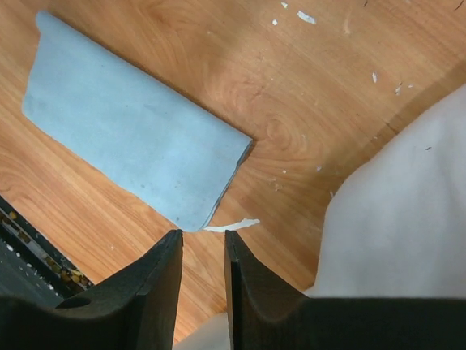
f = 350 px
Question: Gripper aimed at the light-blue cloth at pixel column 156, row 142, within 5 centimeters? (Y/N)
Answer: Y

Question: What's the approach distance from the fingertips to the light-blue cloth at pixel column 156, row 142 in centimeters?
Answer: 6.2

